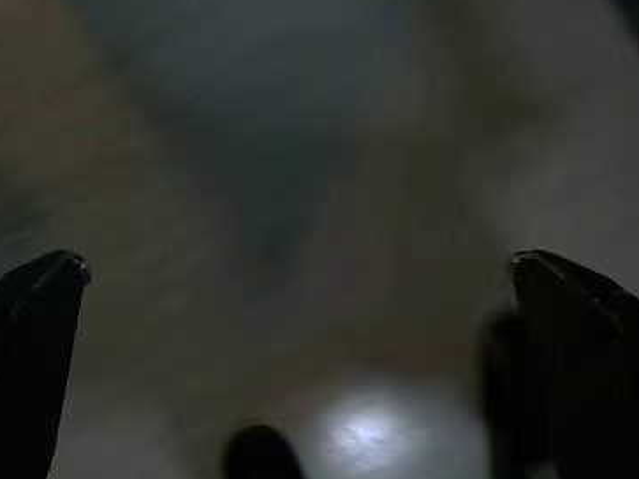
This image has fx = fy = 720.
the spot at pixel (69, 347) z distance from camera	10.4 centimeters
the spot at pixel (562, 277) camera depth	10.1 centimeters
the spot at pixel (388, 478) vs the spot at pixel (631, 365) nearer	the spot at pixel (631, 365)
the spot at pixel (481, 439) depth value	63.4 centimeters
